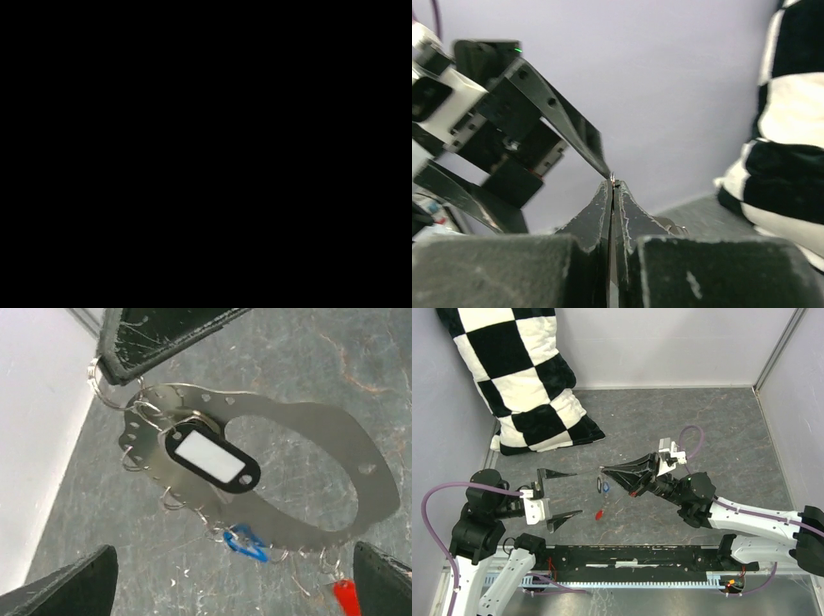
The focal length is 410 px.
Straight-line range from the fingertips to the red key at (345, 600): 33 centimeters.
